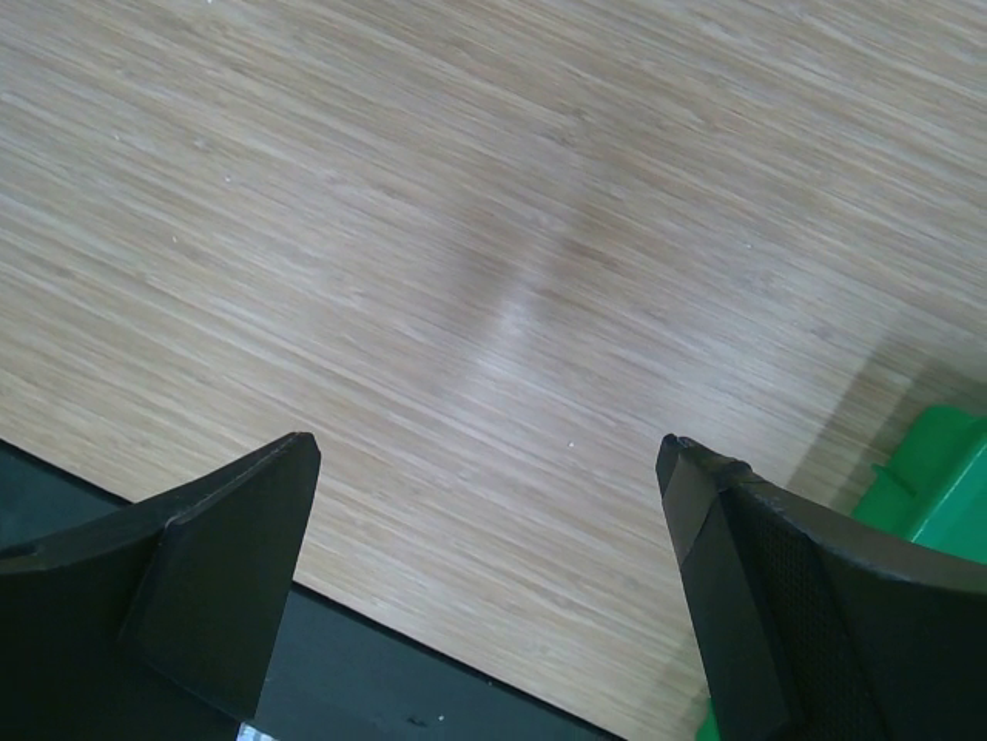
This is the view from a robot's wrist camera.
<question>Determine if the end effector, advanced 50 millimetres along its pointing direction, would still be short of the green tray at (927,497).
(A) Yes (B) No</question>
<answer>B</answer>
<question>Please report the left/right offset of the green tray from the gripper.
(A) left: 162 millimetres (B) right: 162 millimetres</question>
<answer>B</answer>
